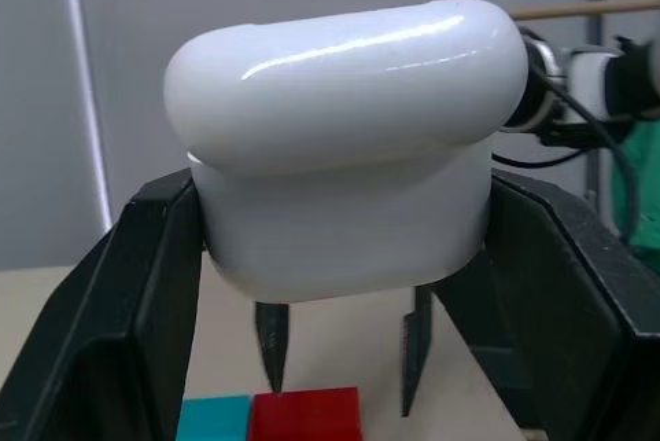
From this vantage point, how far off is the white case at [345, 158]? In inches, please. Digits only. 3.1
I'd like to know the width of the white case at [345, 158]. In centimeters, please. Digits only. 4.8
